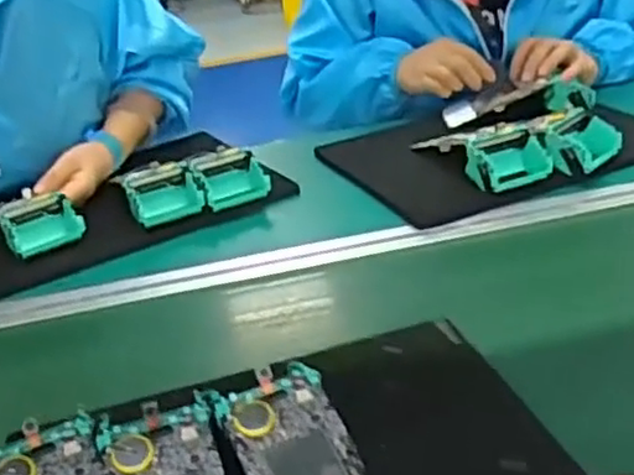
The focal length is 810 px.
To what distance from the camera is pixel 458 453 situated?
0.506 meters

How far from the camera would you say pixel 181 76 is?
101.9cm

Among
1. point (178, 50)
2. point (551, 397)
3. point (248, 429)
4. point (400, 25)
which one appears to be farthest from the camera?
point (400, 25)

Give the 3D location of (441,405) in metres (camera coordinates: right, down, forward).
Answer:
(0.084, 0.113, 0.550)

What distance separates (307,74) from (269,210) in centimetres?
40.2

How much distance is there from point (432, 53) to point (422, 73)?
0.028 m

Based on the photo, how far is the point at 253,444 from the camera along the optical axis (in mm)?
485

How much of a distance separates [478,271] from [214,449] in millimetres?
326

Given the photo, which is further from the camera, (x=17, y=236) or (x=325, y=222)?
(x=325, y=222)

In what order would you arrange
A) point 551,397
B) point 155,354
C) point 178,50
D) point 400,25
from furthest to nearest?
1. point 400,25
2. point 178,50
3. point 155,354
4. point 551,397

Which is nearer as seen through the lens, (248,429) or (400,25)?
(248,429)

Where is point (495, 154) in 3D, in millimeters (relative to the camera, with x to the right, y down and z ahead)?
(185, -86, 851)

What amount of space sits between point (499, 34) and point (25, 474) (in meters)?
0.915

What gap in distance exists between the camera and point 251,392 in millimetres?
513

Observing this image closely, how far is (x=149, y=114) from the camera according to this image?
1002 millimetres

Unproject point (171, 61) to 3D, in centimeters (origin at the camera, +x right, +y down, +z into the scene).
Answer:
(-18.2, -22.0, 100.6)

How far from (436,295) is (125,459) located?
1.074 ft

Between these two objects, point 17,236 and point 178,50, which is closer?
point 17,236

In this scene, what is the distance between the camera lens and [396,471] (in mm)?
489

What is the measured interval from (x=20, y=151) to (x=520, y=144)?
55.3 cm

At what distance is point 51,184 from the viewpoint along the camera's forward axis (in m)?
0.861

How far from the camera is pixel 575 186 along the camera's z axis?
0.831 meters

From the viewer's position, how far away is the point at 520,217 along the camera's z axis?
0.817m
